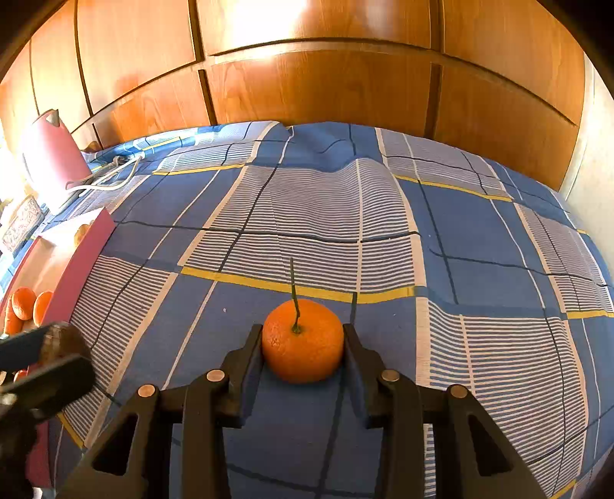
<question>width check, the orange near x=307, y=356 vs 50 millimeters: is it wider
(a) Yes
(b) No</question>
<answer>b</answer>
<question>how far away is the orange near x=307, y=356 from the camera in this shot
(a) 93 millimeters
(b) 361 millimeters
(c) 230 millimeters
(d) 146 millimeters</question>
<answer>a</answer>
